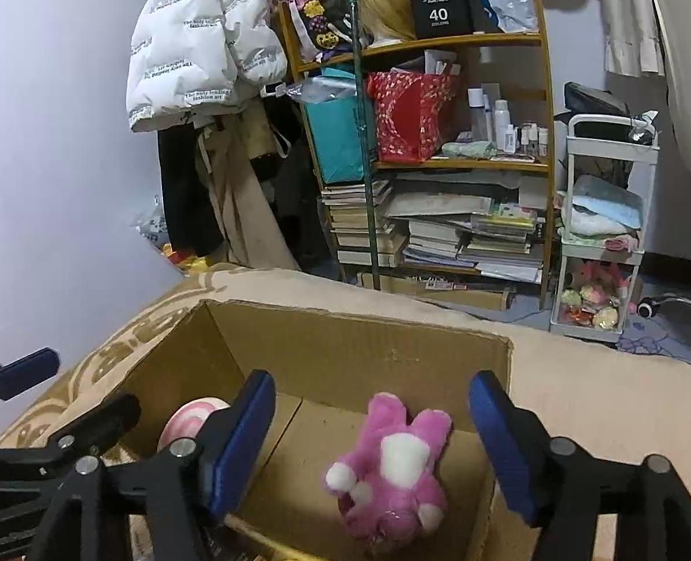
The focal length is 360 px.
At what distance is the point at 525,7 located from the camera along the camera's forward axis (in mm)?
538

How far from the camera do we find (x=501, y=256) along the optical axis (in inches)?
37.01

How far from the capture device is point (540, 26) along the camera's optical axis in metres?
0.542

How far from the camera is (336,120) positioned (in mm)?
870

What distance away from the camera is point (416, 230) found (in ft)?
3.367

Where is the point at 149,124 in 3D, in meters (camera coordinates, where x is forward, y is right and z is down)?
(0.750, -0.510, -0.398)

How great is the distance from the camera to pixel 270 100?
105.1cm

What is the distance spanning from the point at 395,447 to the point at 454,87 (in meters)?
0.906

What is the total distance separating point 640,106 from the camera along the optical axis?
2.163ft

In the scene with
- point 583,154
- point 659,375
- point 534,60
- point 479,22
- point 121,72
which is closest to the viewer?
point 659,375

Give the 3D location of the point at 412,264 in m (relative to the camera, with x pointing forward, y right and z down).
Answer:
(1.063, 0.202, -0.050)

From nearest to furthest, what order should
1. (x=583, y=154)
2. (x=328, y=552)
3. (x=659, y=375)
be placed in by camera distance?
1. (x=328, y=552)
2. (x=659, y=375)
3. (x=583, y=154)

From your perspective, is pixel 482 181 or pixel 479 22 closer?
pixel 479 22

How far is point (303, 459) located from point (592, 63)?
113.0 centimetres

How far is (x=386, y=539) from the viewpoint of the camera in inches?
6.53

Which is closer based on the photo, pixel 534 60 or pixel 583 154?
pixel 583 154

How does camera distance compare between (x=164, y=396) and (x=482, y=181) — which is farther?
(x=482, y=181)

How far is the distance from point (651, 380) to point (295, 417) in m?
0.337

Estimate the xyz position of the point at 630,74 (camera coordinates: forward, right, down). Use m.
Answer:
(0.537, 0.672, -0.506)

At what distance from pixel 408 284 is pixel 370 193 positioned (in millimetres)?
346

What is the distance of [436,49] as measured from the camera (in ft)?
2.397

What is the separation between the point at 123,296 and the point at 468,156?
4.060 feet

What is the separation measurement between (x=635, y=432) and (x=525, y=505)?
0.810ft
